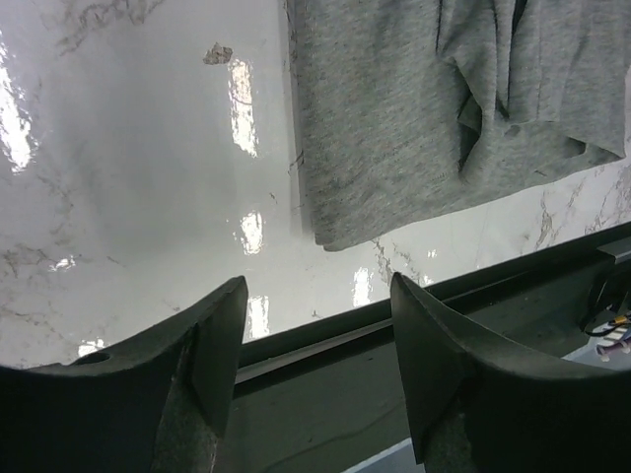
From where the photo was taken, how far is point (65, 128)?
5.11 inches

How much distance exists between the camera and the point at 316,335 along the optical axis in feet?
0.751

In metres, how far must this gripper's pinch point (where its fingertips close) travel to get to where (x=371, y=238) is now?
0.059

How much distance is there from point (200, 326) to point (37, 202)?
0.085 metres

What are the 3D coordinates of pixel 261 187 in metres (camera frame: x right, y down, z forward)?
(-0.026, -0.023, 0.172)

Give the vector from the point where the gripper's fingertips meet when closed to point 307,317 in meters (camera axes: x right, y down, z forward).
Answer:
(-0.006, 0.026, 0.069)

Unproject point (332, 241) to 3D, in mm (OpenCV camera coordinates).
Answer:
(6, 2, 185)

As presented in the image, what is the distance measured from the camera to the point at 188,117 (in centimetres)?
14.6

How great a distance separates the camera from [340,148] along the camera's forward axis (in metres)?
0.175

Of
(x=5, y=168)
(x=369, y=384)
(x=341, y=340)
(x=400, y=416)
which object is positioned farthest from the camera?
(x=400, y=416)

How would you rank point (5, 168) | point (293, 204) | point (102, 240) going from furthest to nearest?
point (293, 204), point (102, 240), point (5, 168)

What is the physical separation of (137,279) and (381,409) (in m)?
0.205

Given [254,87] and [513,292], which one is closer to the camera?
[254,87]

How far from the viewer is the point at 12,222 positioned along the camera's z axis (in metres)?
0.134

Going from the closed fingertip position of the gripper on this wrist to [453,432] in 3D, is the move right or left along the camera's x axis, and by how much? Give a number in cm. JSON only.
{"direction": "right", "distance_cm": 3.1}

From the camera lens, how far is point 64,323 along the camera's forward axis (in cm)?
15.7

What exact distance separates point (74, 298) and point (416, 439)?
139mm

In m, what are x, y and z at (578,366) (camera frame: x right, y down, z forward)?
(0.047, 0.023, 0.069)

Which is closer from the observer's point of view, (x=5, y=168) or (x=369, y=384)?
(x=5, y=168)

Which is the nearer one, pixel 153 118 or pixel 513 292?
pixel 153 118

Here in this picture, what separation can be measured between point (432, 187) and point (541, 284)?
0.593 feet

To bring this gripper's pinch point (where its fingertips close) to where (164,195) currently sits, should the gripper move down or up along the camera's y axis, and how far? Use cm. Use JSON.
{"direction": "up", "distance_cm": 3.6}

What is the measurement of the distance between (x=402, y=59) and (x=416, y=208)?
8.0 cm

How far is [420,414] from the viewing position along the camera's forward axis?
0.114 meters

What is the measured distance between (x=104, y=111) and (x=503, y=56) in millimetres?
163

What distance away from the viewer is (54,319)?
0.154 meters

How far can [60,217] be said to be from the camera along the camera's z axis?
14.0 cm
